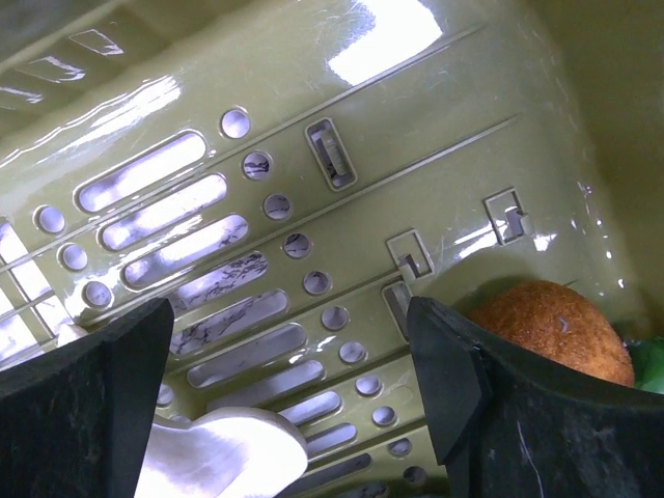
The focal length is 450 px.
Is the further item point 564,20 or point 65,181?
point 65,181

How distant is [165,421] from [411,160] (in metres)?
0.12

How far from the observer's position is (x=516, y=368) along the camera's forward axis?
0.283 ft

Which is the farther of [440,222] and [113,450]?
[440,222]

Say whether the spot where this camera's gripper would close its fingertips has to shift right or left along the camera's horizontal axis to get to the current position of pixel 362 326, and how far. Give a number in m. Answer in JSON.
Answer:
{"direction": "right", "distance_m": 0.025}

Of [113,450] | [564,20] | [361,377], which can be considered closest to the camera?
[113,450]

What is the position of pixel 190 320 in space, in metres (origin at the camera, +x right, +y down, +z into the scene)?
(-0.055, 0.027, 0.170)

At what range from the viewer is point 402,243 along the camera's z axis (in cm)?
16.4

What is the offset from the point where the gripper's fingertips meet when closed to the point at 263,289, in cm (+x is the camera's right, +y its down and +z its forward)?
(-1.2, -0.4, 2.0)

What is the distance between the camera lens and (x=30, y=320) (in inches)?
6.55

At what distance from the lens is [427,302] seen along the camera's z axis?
0.452ft

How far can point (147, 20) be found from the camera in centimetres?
12.2

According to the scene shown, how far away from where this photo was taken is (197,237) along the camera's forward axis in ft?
0.54

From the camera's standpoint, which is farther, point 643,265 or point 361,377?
point 361,377

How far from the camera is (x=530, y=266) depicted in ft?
0.54

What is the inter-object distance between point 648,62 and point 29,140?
0.19 meters

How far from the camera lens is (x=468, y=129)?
0.15 m

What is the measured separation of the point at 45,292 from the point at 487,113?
17.3cm

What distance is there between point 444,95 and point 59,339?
0.17 metres

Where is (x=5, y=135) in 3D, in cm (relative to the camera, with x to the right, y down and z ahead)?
(-11.2, -3.9, 14.8)

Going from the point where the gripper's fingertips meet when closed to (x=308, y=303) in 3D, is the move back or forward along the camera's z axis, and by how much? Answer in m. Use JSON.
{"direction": "forward", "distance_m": 0.021}

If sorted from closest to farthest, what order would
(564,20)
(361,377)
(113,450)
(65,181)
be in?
(113,450), (564,20), (65,181), (361,377)

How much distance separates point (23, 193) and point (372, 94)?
5.08 inches

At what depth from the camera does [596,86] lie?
13.8cm

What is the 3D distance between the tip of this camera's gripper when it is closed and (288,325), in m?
0.03

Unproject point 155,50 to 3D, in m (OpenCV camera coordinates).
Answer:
(-0.057, -0.064, 0.142)

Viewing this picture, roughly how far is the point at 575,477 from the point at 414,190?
11.0cm
